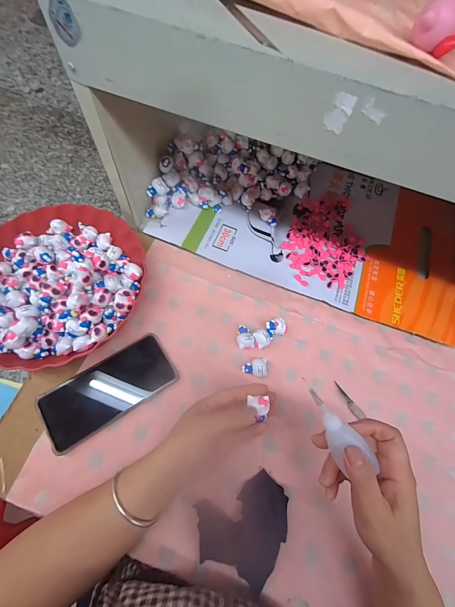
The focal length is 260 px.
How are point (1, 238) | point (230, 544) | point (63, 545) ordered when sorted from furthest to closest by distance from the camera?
point (1, 238), point (230, 544), point (63, 545)

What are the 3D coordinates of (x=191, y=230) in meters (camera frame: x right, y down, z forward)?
(-0.060, -0.121, 0.438)

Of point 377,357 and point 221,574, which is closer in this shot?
point 221,574

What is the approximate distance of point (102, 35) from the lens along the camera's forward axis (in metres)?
0.20

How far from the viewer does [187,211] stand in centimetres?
45.5

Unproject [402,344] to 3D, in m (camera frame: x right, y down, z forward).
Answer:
(0.274, 0.063, 0.411)

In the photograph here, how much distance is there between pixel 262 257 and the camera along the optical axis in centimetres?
43.5

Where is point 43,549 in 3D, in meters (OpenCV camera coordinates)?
(-0.173, 0.232, 0.248)

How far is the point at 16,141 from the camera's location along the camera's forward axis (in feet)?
1.63

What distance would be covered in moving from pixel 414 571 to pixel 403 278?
371mm

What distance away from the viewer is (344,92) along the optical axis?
183mm

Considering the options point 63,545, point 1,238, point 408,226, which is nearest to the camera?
point 63,545

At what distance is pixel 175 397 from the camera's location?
0.35 metres

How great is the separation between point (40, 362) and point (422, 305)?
1.846 feet

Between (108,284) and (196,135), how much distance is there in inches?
11.20

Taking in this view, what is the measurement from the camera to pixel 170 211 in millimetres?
448

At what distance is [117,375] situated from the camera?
1.178ft

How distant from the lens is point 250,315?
1.329 ft

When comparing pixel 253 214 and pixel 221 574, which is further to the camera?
pixel 253 214

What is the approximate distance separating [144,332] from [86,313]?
8.2cm

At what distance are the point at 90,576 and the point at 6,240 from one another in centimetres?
42.8

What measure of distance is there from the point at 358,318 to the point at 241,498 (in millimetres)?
302
